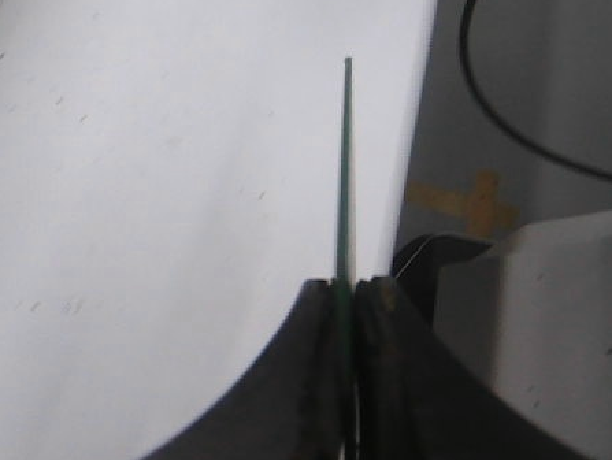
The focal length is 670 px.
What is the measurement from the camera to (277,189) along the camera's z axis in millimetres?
314

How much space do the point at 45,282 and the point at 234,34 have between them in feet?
0.483

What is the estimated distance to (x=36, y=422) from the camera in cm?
27.7

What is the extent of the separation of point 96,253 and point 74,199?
2.8 centimetres

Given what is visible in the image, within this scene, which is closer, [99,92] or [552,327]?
[99,92]

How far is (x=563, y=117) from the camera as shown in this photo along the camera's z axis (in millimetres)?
1158

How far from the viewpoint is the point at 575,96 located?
1.170 m

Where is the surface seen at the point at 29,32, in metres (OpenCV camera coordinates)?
(-0.133, -0.096, 0.328)

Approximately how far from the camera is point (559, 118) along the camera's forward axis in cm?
115.7

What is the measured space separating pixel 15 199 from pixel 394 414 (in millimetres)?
261

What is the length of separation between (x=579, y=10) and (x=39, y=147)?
117.5 cm

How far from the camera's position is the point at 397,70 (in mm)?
339

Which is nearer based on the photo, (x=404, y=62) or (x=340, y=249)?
(x=340, y=249)

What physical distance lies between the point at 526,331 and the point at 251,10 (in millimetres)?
462

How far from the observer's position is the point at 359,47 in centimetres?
34.1

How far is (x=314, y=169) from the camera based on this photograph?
31.9cm

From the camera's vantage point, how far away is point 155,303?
0.294 metres

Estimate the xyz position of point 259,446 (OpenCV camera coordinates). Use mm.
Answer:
(-5, 22, 71)

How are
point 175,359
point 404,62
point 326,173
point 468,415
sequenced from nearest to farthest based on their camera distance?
point 468,415
point 175,359
point 326,173
point 404,62

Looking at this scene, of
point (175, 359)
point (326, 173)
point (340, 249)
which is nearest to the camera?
point (340, 249)

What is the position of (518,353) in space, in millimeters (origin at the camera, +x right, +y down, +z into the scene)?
(210, 122, 669)

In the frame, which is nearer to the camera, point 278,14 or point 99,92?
point 99,92

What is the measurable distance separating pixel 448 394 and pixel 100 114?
0.272 m
